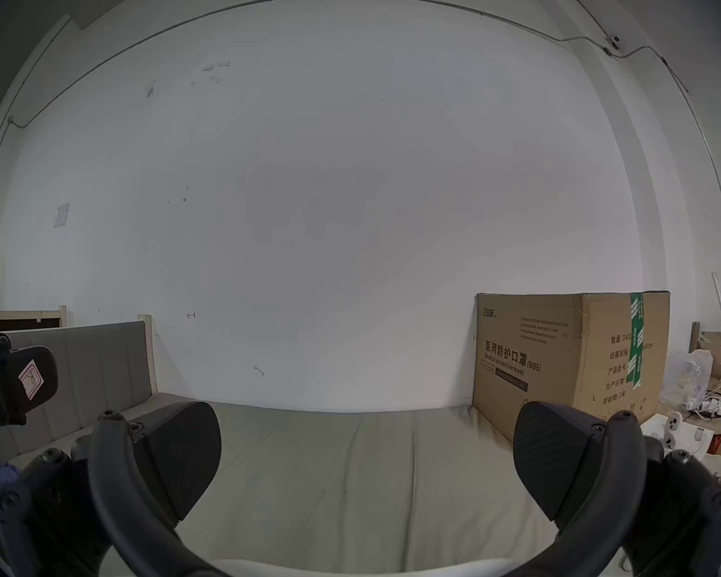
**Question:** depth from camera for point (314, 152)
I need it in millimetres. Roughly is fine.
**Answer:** 1054

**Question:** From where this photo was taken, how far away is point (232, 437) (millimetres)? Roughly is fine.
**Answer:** 730

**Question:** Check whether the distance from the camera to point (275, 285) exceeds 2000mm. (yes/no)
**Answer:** No

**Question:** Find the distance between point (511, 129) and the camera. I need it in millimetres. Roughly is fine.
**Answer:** 1081

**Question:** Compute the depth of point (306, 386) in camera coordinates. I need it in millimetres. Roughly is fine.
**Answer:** 1033

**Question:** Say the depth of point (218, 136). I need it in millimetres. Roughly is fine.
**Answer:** 1045

